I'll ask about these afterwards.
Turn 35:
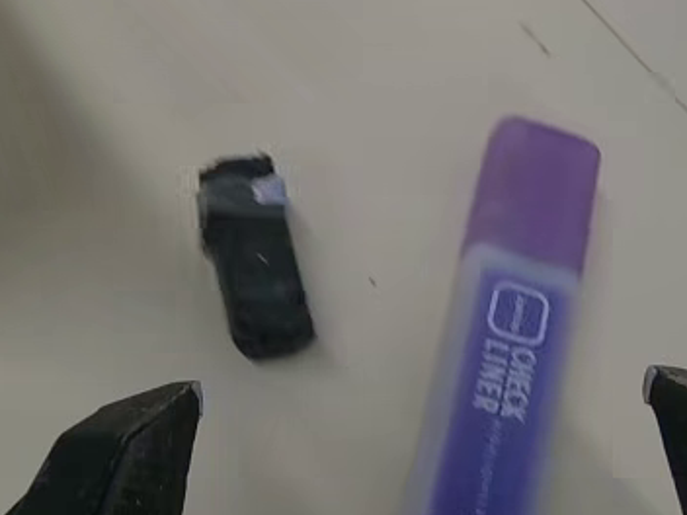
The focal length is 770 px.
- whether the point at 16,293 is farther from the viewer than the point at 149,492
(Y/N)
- Y.
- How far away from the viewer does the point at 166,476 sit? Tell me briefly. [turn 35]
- About 87 mm.
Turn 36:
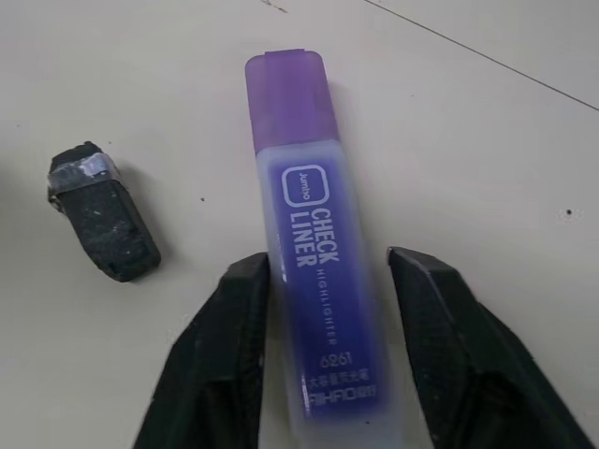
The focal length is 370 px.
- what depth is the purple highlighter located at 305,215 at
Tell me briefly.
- Roughly 97 mm from the viewpoint.
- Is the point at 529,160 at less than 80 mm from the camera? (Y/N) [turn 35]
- N.
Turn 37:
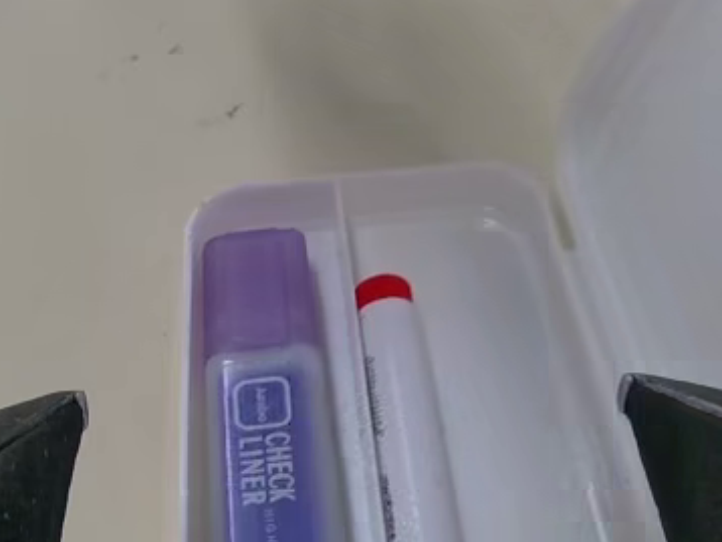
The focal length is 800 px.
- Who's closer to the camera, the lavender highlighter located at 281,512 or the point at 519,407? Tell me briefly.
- Looks like the lavender highlighter located at 281,512.
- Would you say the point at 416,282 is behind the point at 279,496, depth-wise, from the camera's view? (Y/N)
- Y.
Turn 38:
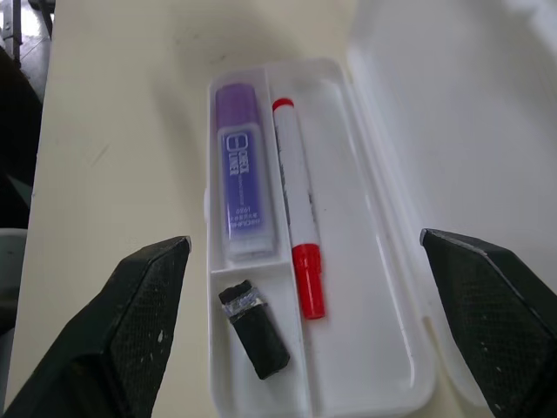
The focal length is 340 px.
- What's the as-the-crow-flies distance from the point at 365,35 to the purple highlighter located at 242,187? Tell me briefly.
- Straight line: 120 mm.
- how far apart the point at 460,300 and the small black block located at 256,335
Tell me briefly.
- About 89 mm apart.
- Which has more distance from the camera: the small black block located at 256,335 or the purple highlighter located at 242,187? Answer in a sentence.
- The purple highlighter is farther.
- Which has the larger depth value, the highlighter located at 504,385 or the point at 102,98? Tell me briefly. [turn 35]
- the point at 102,98
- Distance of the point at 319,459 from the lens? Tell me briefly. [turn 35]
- Roughly 157 mm.
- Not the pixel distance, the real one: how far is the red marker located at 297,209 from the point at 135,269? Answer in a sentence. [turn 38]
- The distance is about 119 mm.
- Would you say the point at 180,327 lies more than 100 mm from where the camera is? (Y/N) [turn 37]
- Y.
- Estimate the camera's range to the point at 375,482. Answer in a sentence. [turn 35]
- I'd say 156 mm.
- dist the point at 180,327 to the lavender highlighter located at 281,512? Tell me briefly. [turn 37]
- Approximately 72 mm.
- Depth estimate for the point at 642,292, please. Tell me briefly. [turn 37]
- Roughly 185 mm from the viewpoint.
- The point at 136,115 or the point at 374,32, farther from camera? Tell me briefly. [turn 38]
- The point at 136,115, I'd say.
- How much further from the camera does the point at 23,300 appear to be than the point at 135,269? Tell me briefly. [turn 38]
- By about 114 mm.
